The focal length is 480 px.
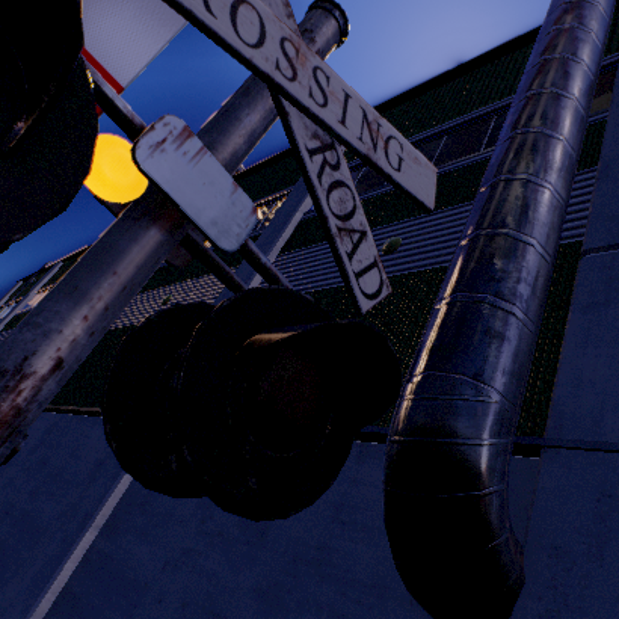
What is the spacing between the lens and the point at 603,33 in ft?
21.9

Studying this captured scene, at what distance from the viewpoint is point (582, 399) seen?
412 cm

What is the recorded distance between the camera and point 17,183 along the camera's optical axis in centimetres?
117

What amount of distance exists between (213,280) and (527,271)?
993 cm

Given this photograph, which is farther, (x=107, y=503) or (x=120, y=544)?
(x=107, y=503)

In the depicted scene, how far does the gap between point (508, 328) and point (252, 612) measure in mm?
4057

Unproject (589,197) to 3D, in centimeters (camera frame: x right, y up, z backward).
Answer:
(376, 149, -620)

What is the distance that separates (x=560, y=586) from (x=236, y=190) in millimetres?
3566

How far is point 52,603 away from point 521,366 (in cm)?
797

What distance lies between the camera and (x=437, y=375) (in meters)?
3.64

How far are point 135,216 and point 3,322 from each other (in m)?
32.1

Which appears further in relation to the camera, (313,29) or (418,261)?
(418,261)

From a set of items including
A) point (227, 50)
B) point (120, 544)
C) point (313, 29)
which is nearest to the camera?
point (227, 50)

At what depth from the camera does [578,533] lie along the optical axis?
11.1ft

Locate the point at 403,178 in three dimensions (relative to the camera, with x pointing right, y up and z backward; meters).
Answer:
(0.48, 0.63, -2.38)

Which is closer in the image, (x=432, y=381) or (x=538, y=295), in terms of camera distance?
(x=432, y=381)

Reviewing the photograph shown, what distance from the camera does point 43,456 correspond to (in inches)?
473

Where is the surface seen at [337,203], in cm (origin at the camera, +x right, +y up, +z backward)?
(13, 44, -208)

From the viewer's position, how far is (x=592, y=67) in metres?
6.16

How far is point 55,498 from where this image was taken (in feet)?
32.9

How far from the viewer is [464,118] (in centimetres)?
1028

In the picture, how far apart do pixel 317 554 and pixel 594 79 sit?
22.2 ft

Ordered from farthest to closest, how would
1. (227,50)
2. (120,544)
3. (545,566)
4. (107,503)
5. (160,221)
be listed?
(107,503)
(120,544)
(545,566)
(227,50)
(160,221)
